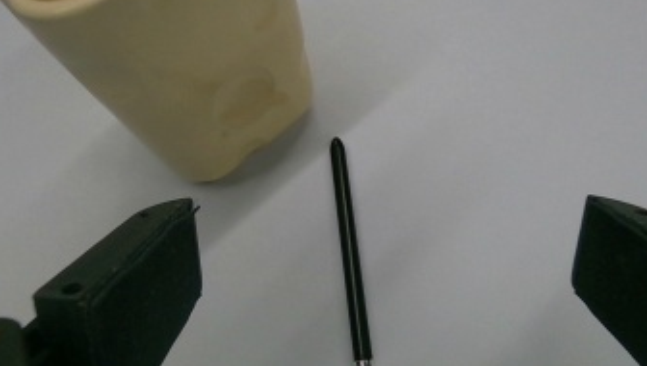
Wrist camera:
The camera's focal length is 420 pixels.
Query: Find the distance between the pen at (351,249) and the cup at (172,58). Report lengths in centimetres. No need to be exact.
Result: 10
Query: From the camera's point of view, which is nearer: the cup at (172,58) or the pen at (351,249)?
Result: cup
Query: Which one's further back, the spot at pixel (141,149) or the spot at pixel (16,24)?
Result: spot at pixel (16,24)
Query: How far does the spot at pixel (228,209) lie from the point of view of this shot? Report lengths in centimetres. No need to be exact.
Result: 20
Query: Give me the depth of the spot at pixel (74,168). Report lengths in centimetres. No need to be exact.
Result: 22
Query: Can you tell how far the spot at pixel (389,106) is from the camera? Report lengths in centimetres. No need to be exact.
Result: 22
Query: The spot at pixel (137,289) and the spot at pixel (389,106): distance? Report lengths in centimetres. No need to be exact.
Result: 17
